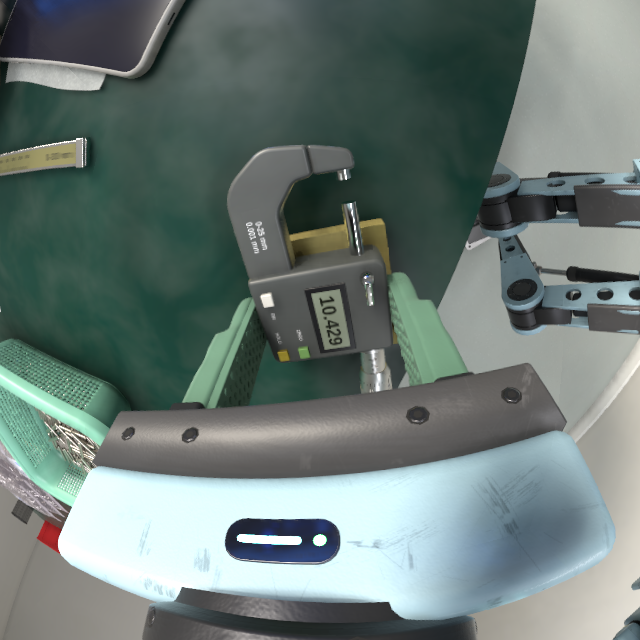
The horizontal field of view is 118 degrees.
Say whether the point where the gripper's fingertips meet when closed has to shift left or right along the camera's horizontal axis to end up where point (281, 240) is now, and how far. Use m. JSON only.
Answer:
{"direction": "left", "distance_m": 0.019}

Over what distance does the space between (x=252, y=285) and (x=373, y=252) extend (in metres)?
0.06

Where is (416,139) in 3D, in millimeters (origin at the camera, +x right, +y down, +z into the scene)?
(49, -92, 135)

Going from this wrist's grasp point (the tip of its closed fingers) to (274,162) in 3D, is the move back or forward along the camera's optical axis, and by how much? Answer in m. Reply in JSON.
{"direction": "back", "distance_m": 0.044}

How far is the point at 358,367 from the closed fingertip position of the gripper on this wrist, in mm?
79

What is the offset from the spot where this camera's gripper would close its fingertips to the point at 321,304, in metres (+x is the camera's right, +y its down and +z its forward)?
(-0.002, 0.002, -0.016)

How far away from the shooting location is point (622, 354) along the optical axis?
3.774ft

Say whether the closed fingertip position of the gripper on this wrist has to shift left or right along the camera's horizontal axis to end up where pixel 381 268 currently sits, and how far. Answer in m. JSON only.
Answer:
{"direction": "right", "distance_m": 0.023}

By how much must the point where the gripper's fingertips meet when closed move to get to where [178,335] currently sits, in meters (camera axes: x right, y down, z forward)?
(-0.103, 0.020, 0.053)

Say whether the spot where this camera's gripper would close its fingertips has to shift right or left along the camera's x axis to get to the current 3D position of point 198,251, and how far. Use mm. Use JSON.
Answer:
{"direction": "left", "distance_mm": 75}

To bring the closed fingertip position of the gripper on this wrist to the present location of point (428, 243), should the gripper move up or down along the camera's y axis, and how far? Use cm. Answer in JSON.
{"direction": "up", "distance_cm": 3.5}

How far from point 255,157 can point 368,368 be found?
11.7 centimetres

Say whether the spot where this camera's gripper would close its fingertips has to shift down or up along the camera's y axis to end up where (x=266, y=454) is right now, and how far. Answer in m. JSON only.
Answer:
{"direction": "down", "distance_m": 0.035}

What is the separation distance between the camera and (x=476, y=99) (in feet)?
0.39

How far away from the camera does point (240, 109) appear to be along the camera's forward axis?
12.9cm

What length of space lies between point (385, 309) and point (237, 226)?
7.5 centimetres

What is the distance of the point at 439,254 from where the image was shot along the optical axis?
0.17 meters

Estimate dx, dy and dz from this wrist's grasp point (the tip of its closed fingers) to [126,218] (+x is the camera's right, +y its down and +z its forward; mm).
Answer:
(-123, -54, 7)

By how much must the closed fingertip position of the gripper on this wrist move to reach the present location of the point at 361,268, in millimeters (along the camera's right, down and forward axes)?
(15, -13, -24)

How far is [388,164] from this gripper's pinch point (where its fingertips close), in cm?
7.9
